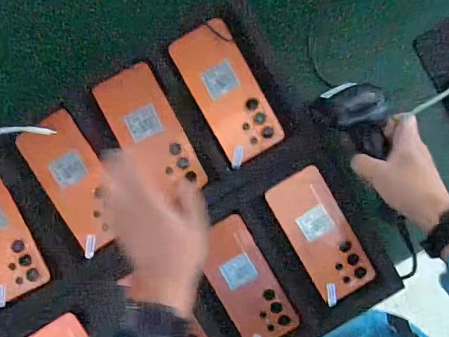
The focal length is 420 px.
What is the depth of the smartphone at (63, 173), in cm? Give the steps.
Edges: (41, 124), (112, 237)
Real span across the view ≈ 16.8 cm
Span in pixels = √((112 − 41)² + (237 − 124)²) = 133 px
Depth = focal length × real span / span in pixels = 420 × 16.8 / 133 = 53.1 cm
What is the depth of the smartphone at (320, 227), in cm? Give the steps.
Edges: (286, 178), (352, 293)
Real span across the view ≈ 17.2 cm
Span in pixels = √((352 − 286)² + (293 − 178)²) = 133 px
Depth = focal length × real span / span in pixels = 420 × 17.2 / 133 = 54.3 cm
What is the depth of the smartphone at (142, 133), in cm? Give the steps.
Edges: (133, 65), (198, 186)
Real span across the view ≈ 17.4 cm
Span in pixels = √((198 − 133)² + (186 − 65)²) = 137 px
Depth = focal length × real span / span in pixels = 420 × 17.4 / 137 = 53.3 cm
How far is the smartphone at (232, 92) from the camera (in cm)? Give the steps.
Edges: (192, 30), (260, 153)
Real span across the view ≈ 17.6 cm
Span in pixels = √((260 − 192)² + (153 − 30)²) = 141 px
Depth = focal length × real span / span in pixels = 420 × 17.6 / 141 = 52.4 cm
